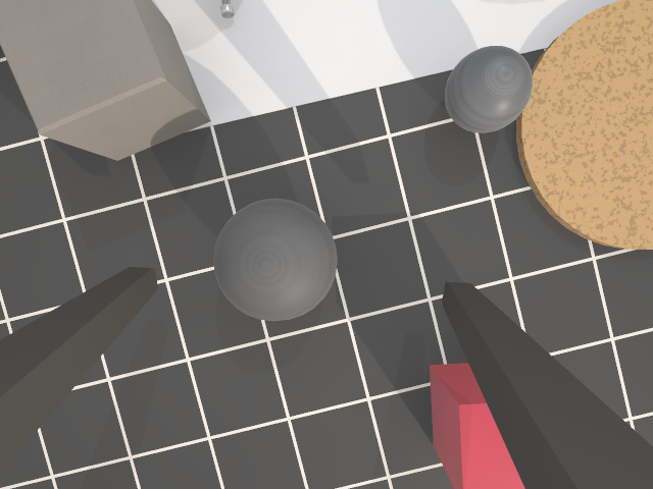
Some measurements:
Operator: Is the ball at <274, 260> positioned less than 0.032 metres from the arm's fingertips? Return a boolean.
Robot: True
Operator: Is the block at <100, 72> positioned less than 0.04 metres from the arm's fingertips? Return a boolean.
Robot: False
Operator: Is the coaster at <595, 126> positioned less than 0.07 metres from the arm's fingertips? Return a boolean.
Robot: False
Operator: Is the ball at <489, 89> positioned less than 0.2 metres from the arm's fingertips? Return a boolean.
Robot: True
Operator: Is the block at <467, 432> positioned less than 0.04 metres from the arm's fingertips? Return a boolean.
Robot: False
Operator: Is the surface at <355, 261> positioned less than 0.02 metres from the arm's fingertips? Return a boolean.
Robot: False
